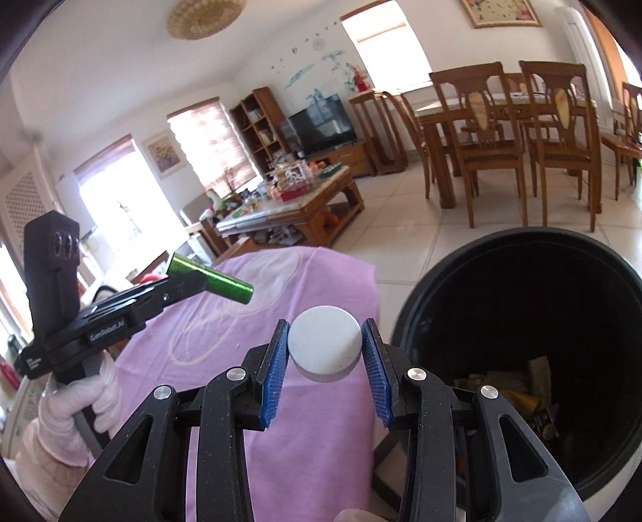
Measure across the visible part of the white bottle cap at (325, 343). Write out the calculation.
True size ≈ 3.7 cm
Endpoints: (325, 305), (325, 383)
Size in pixels = 383 - 305 = 78 px
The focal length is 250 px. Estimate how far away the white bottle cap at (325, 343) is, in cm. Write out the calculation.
Distance from the camera = focal length * true size / size in pixels = 250 * 3.7 / 78 = 11.9 cm
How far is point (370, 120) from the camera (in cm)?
278.3
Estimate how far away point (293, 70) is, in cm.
293.4
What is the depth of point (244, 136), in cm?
385.5
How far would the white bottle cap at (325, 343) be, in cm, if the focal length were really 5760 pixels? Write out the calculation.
Distance from the camera = focal length * true size / size in pixels = 5760 * 3.7 / 78 = 273.2 cm
